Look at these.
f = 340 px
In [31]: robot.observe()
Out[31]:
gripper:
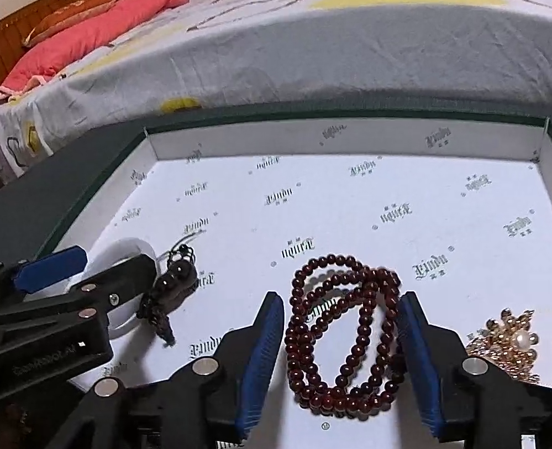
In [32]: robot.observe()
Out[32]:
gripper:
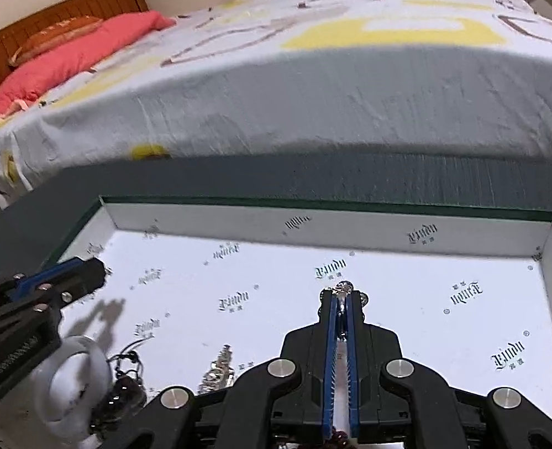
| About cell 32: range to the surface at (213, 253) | 9.0 inches |
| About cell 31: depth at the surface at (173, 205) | 10.0 inches |
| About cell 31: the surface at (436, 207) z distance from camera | 7.1 inches |
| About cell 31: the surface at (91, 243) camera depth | 9.8 inches |
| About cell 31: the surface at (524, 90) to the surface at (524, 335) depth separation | 7.0 inches |
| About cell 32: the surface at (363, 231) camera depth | 7.5 inches |
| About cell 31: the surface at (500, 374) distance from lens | 2.5 inches |
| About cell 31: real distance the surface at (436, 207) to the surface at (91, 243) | 10.0 inches |
